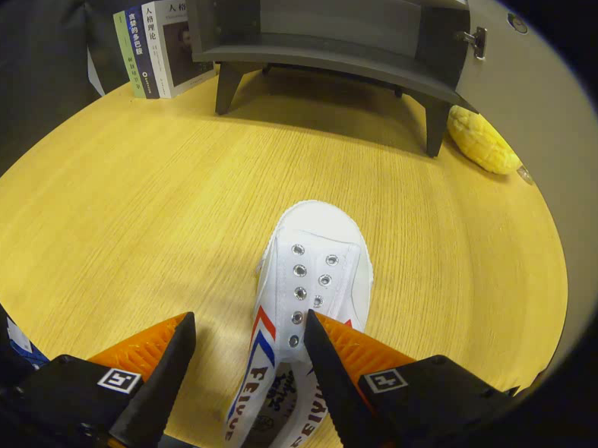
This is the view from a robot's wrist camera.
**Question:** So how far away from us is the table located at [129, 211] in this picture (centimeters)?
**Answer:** 20.1 cm

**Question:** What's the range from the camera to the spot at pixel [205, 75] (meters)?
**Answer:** 0.380 m

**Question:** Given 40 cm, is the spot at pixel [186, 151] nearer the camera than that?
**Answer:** yes

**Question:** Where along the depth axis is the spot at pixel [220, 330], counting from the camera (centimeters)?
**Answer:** 15.5 cm

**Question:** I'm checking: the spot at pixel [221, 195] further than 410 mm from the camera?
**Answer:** no

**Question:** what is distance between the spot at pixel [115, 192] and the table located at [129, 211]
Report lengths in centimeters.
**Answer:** 4.2 cm

